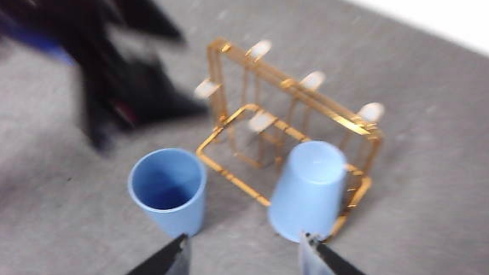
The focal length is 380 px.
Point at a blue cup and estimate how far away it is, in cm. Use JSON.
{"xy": [168, 178], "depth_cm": 48.6}
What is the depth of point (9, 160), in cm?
56.0
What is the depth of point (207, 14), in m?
0.750
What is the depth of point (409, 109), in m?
0.624
